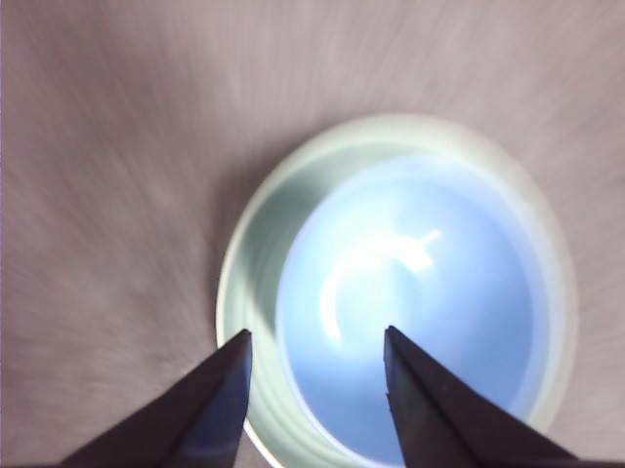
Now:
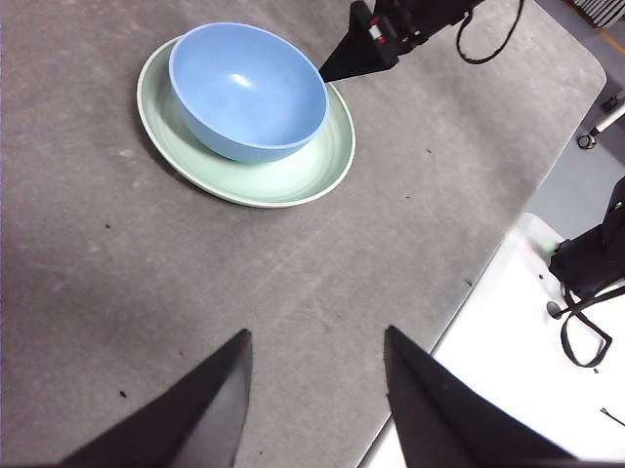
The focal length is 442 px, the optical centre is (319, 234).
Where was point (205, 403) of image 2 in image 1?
on the gripper
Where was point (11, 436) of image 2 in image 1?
out of view
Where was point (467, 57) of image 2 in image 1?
out of view
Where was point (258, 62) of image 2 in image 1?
[418, 211]
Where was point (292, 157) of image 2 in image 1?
hidden
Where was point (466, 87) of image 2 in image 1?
out of view
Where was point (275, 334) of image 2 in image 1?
out of view
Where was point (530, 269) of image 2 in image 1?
out of view
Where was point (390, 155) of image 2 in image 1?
[586, 349]
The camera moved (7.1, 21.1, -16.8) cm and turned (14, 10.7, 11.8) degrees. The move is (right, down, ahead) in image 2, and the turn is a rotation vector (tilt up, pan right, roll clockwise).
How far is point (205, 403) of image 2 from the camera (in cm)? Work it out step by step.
Match in image 1: it moves with the camera, so can't triangulate
Depth ≈ 8.4 cm
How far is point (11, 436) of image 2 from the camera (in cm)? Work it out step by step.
Match in image 1: out of view, so can't triangulate
Depth ≈ 25.6 cm
